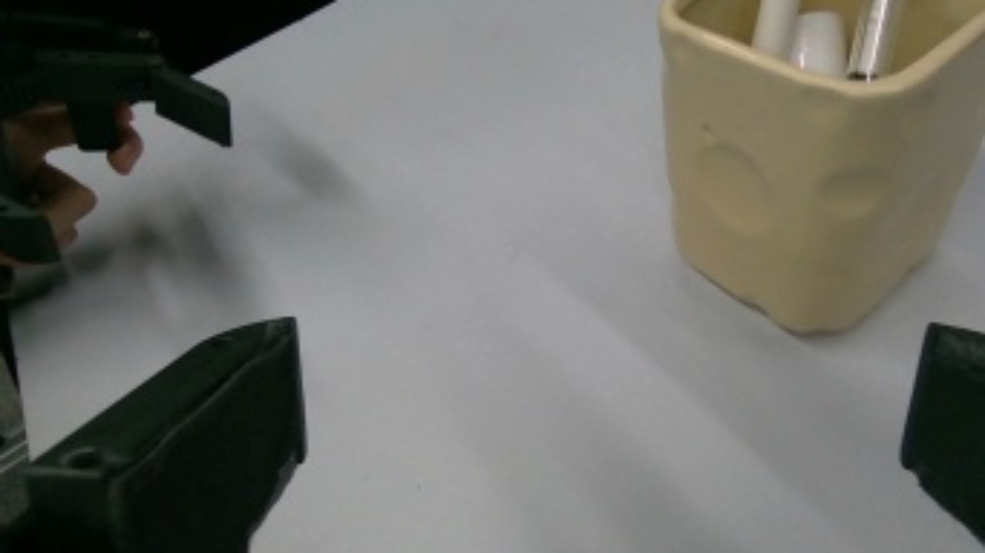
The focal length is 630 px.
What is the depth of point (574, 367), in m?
0.244
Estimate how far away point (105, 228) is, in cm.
38.2
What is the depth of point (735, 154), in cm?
19.1
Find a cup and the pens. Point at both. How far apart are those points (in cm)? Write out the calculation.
Cup: pixel (833, 133), depth ≈ 15.7 cm
Pens: pixel (819, 47), depth ≈ 21.0 cm
Gap across the image ≈ 4.7 cm
Depth gap = 21.0 - 15.7 = 5.3 cm
Distance = √(gap across the image² + depth gap²) = √(4.7² + 5.3²) = 7.1 cm
